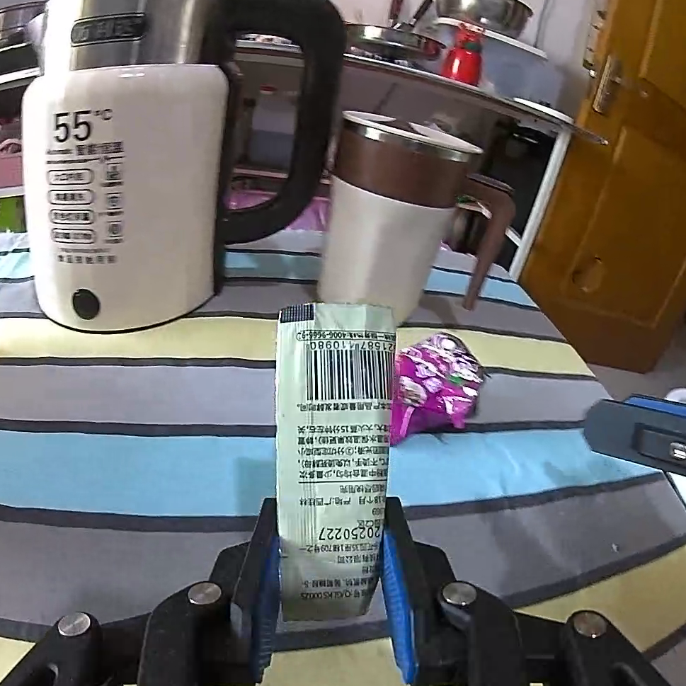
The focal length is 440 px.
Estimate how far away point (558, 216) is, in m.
1.024
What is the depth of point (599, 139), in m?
0.727
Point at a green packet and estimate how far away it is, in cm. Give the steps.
Position in the image: (333, 350)
Endpoints: (277, 461), (387, 462)
Span in the image = sqrt((387 - 277)**2 + (462 - 461)**2) = 110 px
Physical span ~ 2.7 cm
Distance from the camera = focal length * physical span / span in the image = 440 * 2.7 / 110 = 10.8 cm
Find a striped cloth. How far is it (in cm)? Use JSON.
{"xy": [93, 471], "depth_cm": 17.2}
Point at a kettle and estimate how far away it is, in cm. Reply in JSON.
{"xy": [128, 114], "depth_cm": 16.7}
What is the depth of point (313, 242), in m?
0.394
